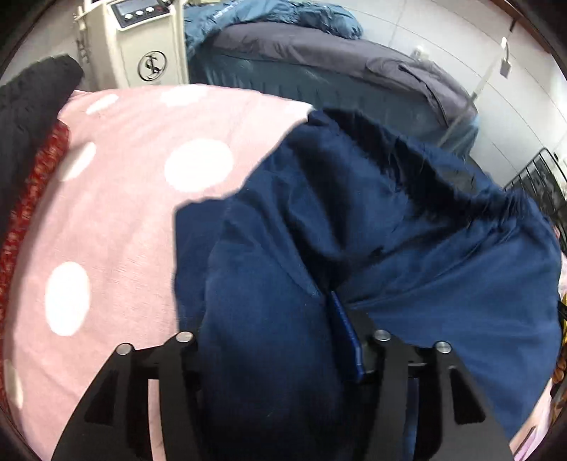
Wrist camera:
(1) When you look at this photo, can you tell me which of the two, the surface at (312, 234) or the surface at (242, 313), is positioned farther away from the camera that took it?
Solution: surface at (312, 234)
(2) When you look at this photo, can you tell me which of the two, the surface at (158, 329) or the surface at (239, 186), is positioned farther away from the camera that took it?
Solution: surface at (239, 186)
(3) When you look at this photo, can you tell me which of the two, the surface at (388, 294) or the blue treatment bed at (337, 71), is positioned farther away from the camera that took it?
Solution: blue treatment bed at (337, 71)
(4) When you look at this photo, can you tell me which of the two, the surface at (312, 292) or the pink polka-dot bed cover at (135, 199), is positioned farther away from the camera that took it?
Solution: pink polka-dot bed cover at (135, 199)
